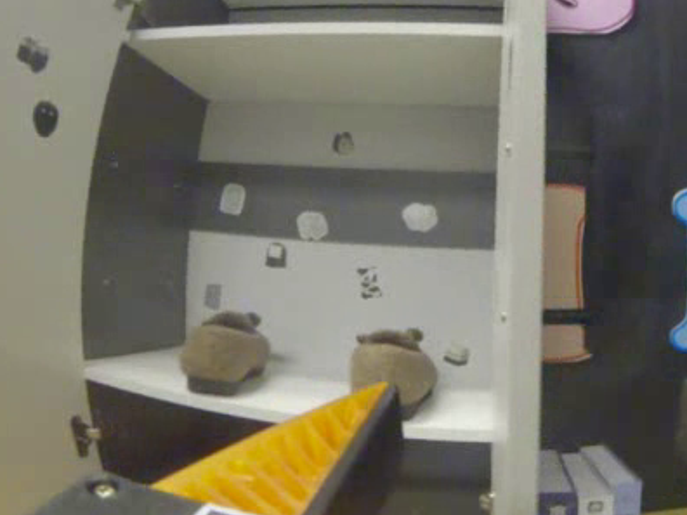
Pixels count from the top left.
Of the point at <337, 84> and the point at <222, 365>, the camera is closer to the point at <222, 365>.
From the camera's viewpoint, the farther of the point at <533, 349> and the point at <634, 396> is the point at <634, 396>.
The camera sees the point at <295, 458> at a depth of 12.0 cm.
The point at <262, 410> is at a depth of 54.3 cm.
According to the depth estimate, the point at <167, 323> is 82.2 cm from the camera.
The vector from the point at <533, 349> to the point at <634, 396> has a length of 69.2 cm.
